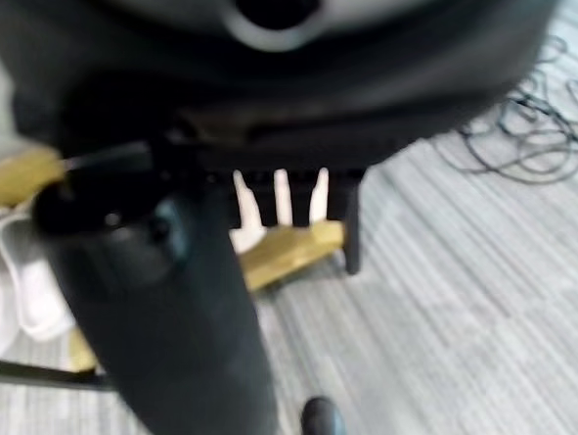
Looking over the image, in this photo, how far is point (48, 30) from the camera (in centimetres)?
4.4

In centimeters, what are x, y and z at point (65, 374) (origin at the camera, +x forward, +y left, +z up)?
(46.5, 35.0, -24.6)

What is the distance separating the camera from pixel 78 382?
482 mm

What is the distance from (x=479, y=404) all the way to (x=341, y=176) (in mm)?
533

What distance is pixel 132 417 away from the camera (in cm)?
54.9

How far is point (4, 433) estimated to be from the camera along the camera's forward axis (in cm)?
58.4

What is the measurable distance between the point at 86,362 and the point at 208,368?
560mm

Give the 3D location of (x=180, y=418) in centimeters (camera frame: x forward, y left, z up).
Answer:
(8.5, 3.1, -5.8)

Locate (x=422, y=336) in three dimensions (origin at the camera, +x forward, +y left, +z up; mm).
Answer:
(500, -230, -206)

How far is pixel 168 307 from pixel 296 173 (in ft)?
0.187

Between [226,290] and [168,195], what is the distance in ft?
0.100

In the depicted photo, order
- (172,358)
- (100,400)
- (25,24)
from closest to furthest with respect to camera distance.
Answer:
(25,24)
(172,358)
(100,400)

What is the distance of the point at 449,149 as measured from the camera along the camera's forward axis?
0.678 m

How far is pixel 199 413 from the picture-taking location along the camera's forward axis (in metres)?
0.086

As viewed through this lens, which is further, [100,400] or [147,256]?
[100,400]

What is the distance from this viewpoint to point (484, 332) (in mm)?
486

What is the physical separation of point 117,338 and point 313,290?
1.749 ft

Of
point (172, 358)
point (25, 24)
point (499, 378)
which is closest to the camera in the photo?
point (25, 24)

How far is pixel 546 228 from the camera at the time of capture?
1.796 ft

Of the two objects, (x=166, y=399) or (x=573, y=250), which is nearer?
(x=166, y=399)

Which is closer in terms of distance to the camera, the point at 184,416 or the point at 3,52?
the point at 3,52

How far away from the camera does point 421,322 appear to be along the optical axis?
51.0 cm

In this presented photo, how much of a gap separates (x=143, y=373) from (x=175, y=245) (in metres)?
0.037
